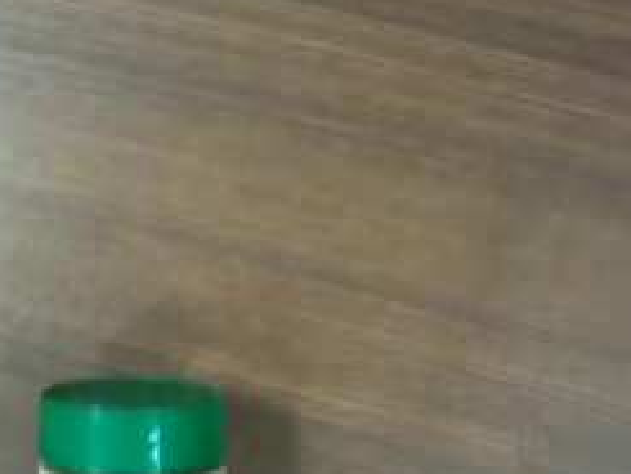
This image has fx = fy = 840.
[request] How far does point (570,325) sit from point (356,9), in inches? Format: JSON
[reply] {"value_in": 5.6}
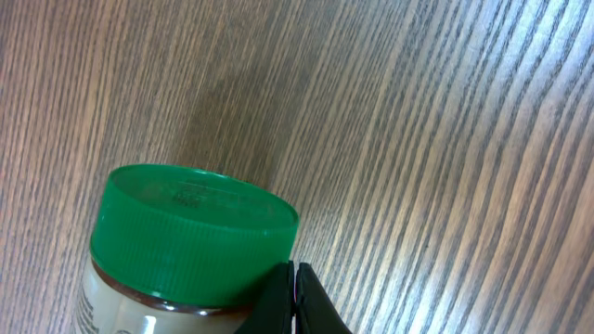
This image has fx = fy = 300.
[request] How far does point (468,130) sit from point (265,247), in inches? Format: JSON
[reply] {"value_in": 4.3}
